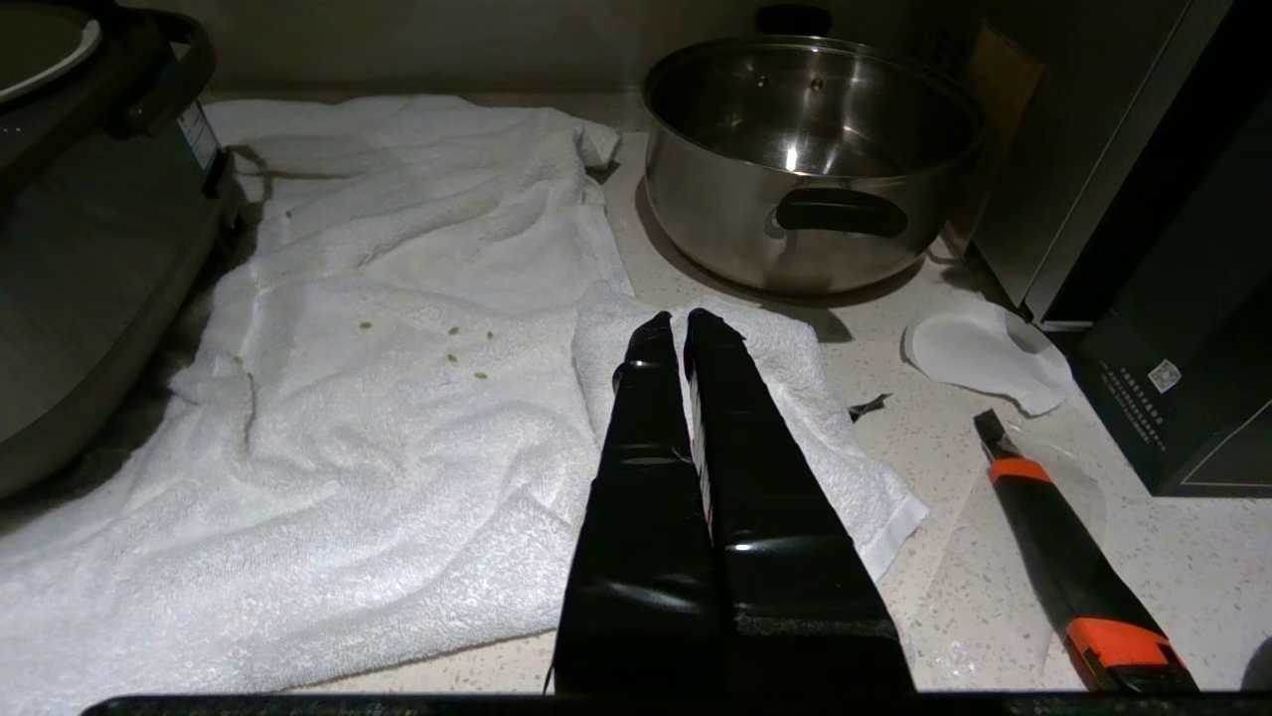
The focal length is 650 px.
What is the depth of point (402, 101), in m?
0.635
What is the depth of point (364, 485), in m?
0.347
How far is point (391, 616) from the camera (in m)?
0.295
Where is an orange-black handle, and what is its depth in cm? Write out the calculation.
Location: (1064, 557)
Edges: (1034, 587), (1098, 545)
Apparent size = √((1098 - 1034)² + (587 - 545)²) = 77 px
Physical size ≈ 3.7 cm
Depth = focal length · physical size / apparent size = 650 · 3.7 / 77 = 31.2 cm
